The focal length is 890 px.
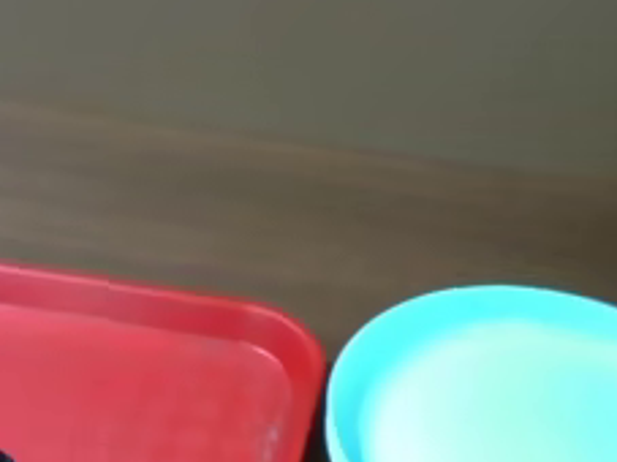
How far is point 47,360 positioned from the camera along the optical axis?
0.412 metres

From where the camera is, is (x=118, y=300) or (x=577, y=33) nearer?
(x=118, y=300)

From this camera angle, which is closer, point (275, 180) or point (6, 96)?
point (275, 180)

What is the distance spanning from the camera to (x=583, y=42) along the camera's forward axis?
56.7 centimetres

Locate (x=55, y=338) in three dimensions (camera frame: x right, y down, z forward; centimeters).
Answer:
(-11.2, 4.8, 42.5)

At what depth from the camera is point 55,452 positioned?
365 mm

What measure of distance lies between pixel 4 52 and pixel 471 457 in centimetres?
45.4

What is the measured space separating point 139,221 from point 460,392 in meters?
0.224

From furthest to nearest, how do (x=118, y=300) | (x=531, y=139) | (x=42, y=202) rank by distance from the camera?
1. (x=531, y=139)
2. (x=42, y=202)
3. (x=118, y=300)

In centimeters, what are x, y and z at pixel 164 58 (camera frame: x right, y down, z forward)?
(-9.7, -12.0, 62.7)

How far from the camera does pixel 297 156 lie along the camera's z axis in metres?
0.619

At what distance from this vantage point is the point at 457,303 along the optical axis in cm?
42.5

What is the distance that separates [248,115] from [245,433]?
309 millimetres

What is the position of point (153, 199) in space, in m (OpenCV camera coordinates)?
(-0.090, -0.020, 0.550)

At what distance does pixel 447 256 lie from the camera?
20.14 inches

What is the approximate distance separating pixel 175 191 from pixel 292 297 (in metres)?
0.134

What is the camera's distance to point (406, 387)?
393 millimetres

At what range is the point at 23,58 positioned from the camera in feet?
2.122

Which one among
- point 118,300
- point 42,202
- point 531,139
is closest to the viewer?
point 118,300

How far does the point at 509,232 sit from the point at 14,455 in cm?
30.9

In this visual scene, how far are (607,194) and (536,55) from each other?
11.1 centimetres

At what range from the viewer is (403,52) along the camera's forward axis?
23.36 inches

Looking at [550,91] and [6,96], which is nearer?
[550,91]
